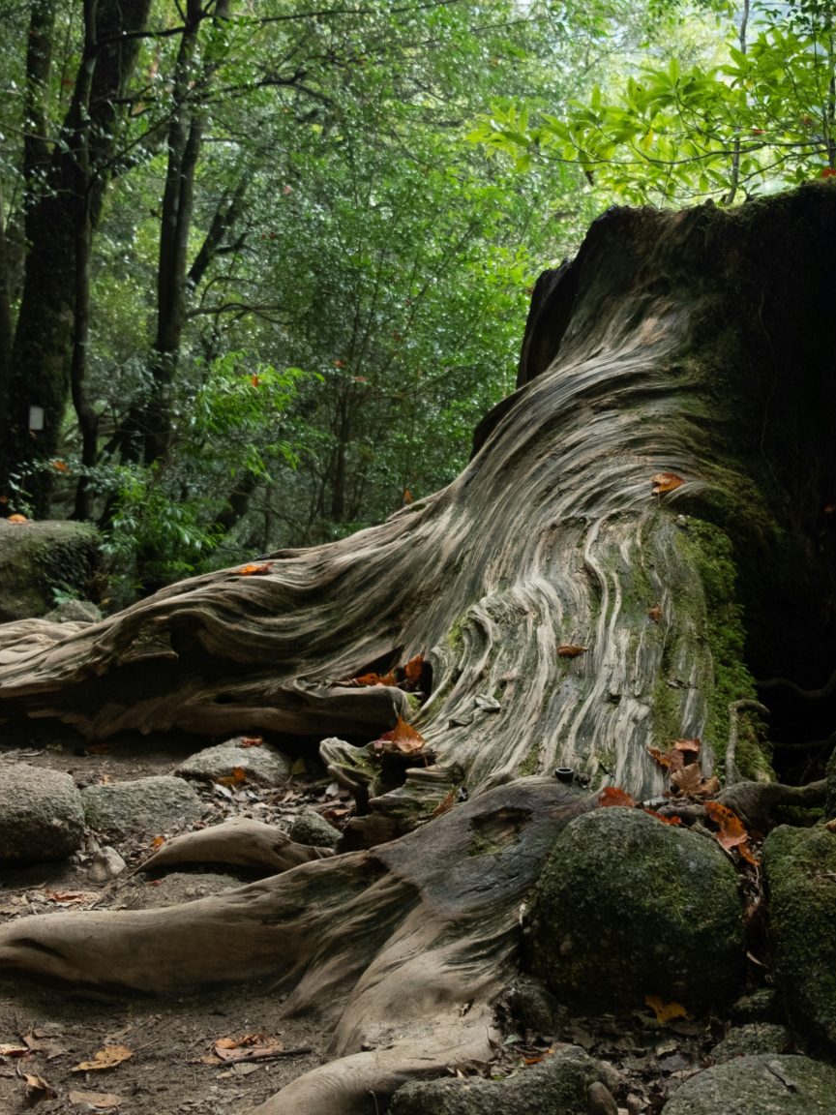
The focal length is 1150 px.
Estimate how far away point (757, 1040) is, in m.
2.629
